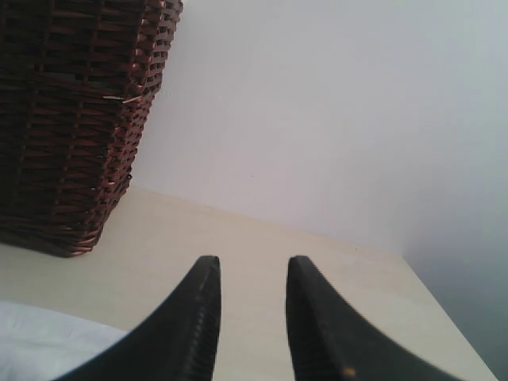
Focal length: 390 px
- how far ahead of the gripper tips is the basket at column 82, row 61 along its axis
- 11.8 inches
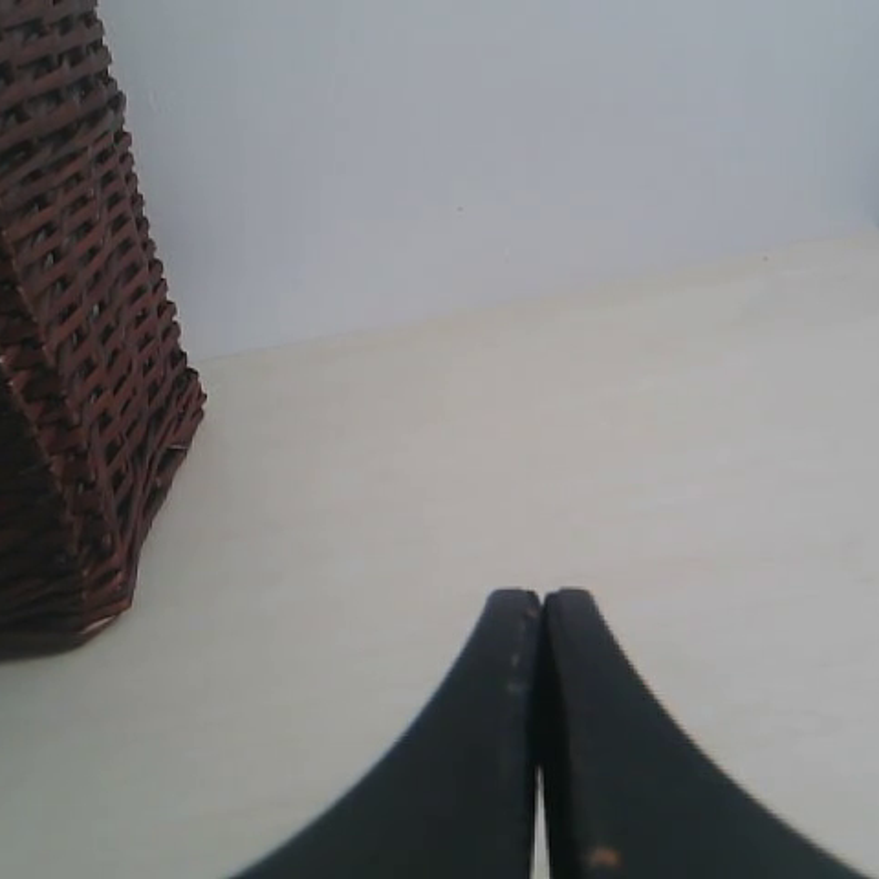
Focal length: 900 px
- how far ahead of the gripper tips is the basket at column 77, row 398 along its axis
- 10.2 inches
